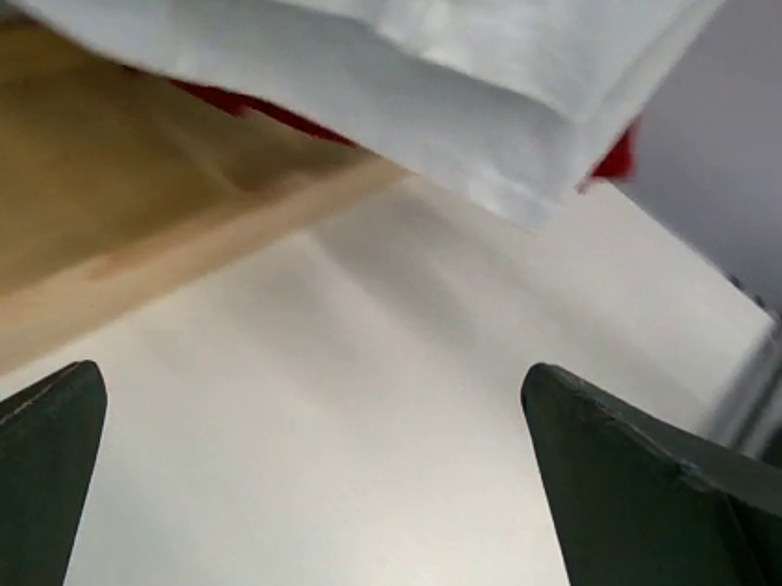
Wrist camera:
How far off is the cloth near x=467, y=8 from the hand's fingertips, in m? 0.20 m
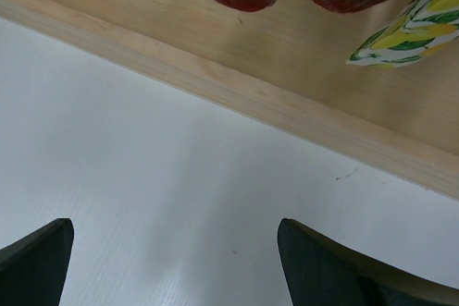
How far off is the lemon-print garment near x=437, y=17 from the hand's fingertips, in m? 0.14 m
